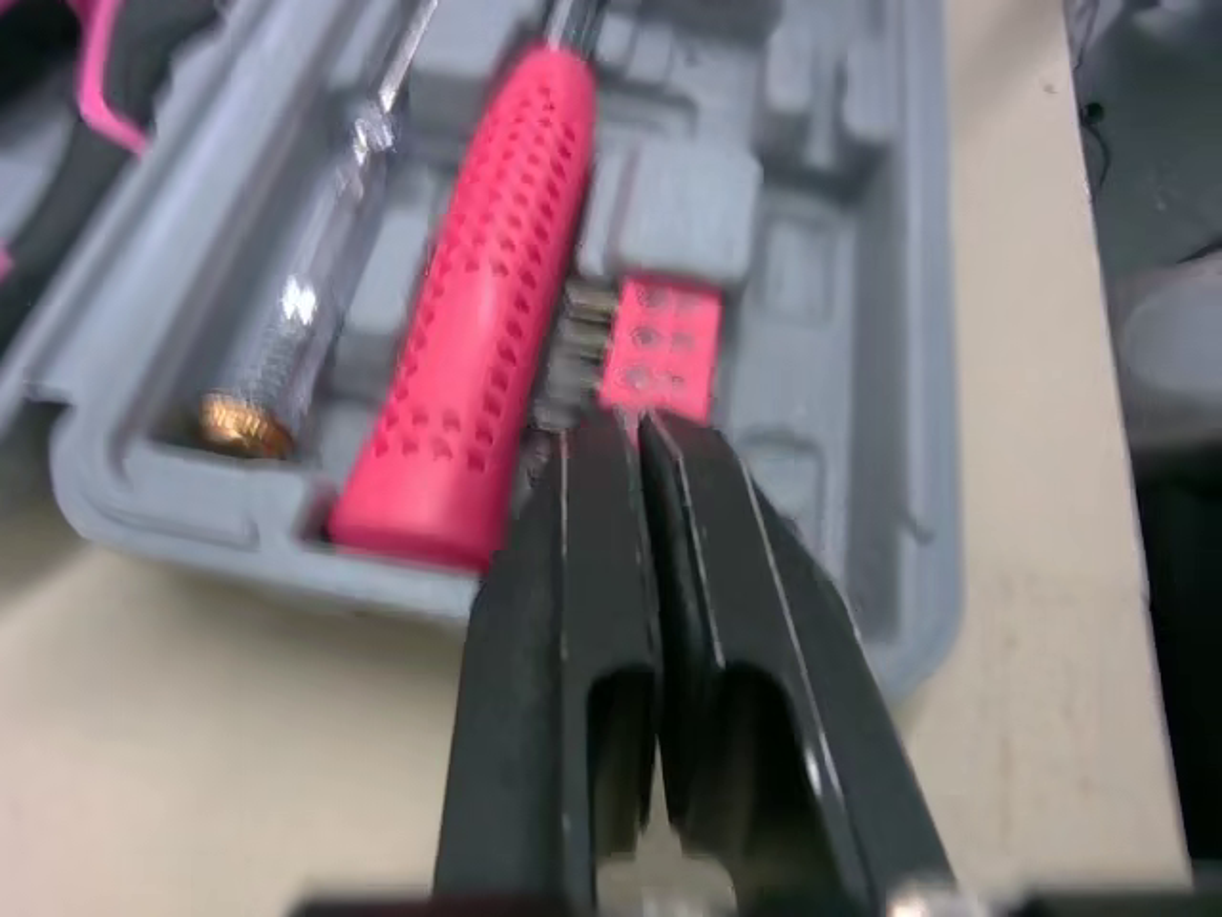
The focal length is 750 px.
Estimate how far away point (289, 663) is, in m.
0.111
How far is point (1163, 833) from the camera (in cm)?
10.7
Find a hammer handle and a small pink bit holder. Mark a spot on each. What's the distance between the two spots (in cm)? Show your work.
Hammer handle: pixel (478, 325), depth ≈ 11.0 cm
Small pink bit holder: pixel (657, 344), depth ≈ 11.3 cm
Offset across the image ≈ 2.6 cm
Depth offset = 11.3 - 11.0 = 0.3 cm
Straight-line distance = √(offset across the image² + depth offset²) = √(2.6² + 0.3²) = 2.6 cm
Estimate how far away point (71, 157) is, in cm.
12.2
